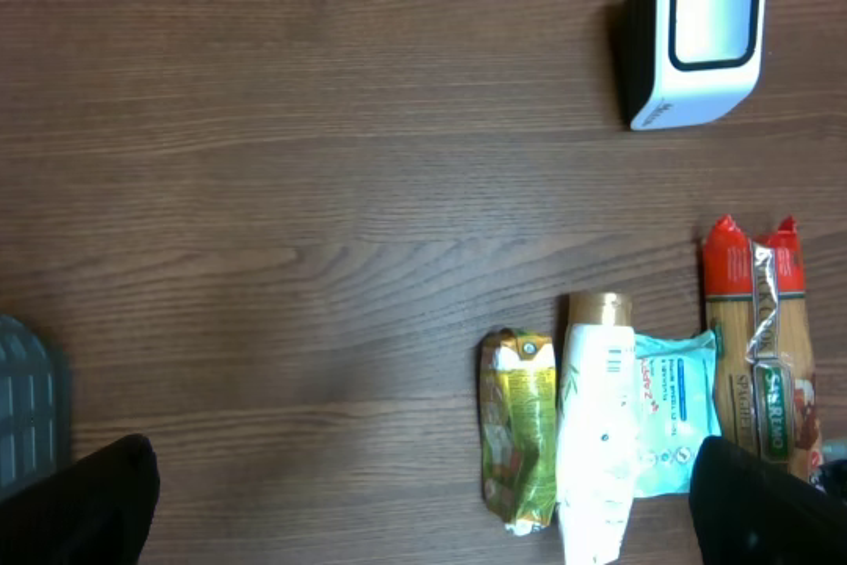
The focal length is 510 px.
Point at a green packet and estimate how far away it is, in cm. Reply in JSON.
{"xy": [516, 352], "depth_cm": 36.2}
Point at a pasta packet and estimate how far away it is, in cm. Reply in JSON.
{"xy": [753, 269], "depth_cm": 40.3}
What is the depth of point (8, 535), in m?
0.062
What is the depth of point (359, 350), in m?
0.404
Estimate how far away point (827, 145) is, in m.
0.465
